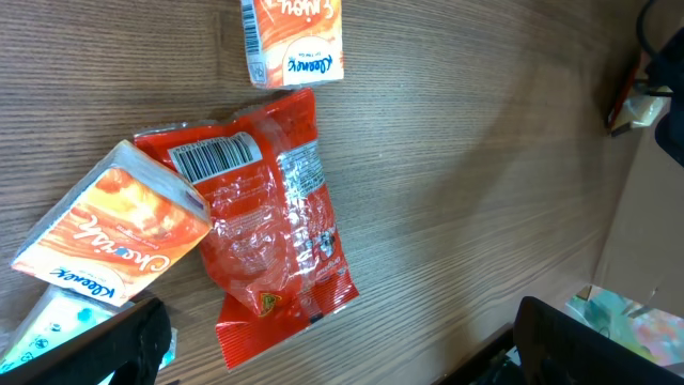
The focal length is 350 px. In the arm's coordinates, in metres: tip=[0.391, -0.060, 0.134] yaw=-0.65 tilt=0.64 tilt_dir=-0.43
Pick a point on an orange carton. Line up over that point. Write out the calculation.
Orange carton: pixel (126, 222)
Going straight down, the gripper lands at: (213, 199)
Offset right in the picture ~ -0.041 m
Offset up in the picture ~ 0.000 m
Picture right, in the arm's axes = (cos(yaw), sin(yaw)) = (cos(-0.65), sin(-0.65)) = (0.796, -0.605)
Picture up, in the arm's axes = (-sin(yaw), cos(yaw)) = (0.605, 0.796)
Move = offset right * picture right + offset up * picture up = -0.041 * (0.796, -0.605) + 0.000 * (0.605, 0.796) = (-0.033, 0.025) m
New position = tip + move = (0.391, -0.060) + (-0.033, 0.025) = (0.358, -0.035) m
Distance to move = sqrt((-0.033)**2 + 0.025**2) = 0.041 m
Lined up already (within 0.02 m)? 0.041 >= 0.02, so no
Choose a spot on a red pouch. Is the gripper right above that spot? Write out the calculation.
Red pouch: pixel (248, 160)
Going straight down, the gripper lands at: (213, 199)
Offset right in the picture ~ 0.021 m
Offset up in the picture ~ 0.017 m
Picture right, in the arm's axes = (cos(yaw), sin(yaw)) = (cos(-0.65), sin(-0.65)) = (0.796, -0.605)
Picture up, in the arm's axes = (-sin(yaw), cos(yaw)) = (0.605, 0.796)
Move = offset right * picture right + offset up * picture up = 0.021 * (0.796, -0.605) + 0.017 * (0.605, 0.796) = (0.027, 0.001) m
New position = tip + move = (0.391, -0.060) + (0.027, 0.001) = (0.418, -0.059) m
Distance to move = sqrt(0.027**2 + 0.001**2) = 0.027 m
Lined up (within 0.02 m)? 0.027 >= 0.02, so no
